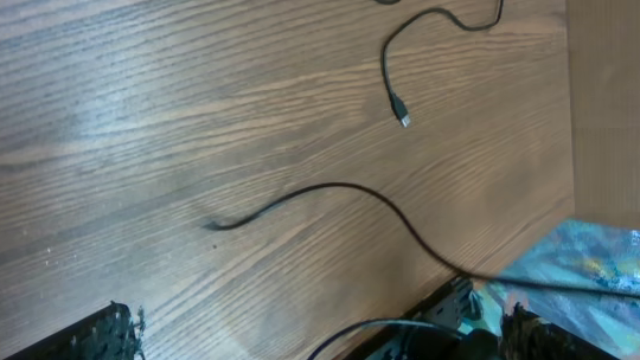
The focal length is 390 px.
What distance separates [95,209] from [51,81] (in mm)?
110

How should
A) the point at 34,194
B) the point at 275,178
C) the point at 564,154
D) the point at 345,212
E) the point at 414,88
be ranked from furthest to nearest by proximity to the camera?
the point at 564,154 > the point at 414,88 > the point at 345,212 > the point at 275,178 > the point at 34,194

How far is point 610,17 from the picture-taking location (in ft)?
2.29

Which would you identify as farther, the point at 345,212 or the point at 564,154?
the point at 564,154

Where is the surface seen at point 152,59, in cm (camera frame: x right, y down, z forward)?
(-15.1, -10.9, 35.1)

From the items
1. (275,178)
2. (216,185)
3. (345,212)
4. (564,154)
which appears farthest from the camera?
(564,154)

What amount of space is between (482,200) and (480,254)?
9.5 cm

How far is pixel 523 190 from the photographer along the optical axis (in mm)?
725

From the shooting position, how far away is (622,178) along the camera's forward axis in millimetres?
768

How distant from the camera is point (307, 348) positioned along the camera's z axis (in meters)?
0.48

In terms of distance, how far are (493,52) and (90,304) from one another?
0.65m

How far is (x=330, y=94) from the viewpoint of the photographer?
0.46 m

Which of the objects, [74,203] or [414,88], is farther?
[414,88]

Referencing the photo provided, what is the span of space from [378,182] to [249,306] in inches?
8.96

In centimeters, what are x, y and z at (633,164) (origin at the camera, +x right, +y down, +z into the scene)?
(62.0, -3.2, 74.7)

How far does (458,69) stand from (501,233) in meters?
0.32

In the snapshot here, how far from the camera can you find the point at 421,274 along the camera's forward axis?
586 millimetres

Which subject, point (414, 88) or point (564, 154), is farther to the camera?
point (564, 154)

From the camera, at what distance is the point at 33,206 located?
1.027 ft

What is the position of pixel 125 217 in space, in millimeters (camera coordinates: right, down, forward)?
(-178, 34, 351)

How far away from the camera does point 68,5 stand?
1.028 ft

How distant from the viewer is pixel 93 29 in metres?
0.32

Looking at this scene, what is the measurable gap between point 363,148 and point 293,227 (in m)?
0.14
